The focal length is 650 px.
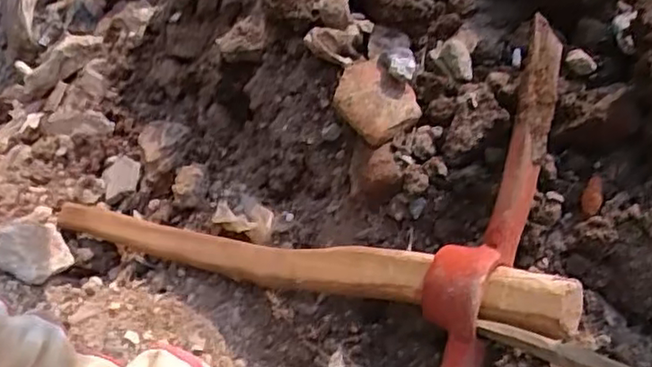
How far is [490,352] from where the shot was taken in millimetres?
549

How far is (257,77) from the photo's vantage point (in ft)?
2.524

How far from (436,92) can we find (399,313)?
0.720 ft

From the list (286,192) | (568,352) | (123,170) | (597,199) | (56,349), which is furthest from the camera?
(123,170)

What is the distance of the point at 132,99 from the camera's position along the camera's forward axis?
95.4 cm

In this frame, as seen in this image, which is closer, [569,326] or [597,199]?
[569,326]

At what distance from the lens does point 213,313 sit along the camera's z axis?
667mm

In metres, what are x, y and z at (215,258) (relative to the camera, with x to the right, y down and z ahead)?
(-0.110, 0.075, 0.652)

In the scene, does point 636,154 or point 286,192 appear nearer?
point 636,154

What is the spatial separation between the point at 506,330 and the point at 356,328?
180 mm

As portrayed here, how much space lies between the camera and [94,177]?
896mm

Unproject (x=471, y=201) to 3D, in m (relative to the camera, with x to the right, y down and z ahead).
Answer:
(0.130, 0.016, 0.582)

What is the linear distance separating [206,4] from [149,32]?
0.135 m

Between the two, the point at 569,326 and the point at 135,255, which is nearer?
the point at 569,326

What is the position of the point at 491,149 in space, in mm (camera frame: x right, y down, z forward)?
(147, -30, 578)

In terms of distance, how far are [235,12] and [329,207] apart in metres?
0.322

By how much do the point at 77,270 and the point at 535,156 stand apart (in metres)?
0.548

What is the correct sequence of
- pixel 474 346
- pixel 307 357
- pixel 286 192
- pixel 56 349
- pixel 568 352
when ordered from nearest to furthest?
1. pixel 56 349
2. pixel 568 352
3. pixel 474 346
4. pixel 307 357
5. pixel 286 192

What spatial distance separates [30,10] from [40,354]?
1327 millimetres

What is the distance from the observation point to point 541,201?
0.545m

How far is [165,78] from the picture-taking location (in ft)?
3.031

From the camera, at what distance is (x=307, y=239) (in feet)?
2.204

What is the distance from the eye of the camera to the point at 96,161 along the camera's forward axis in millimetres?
920
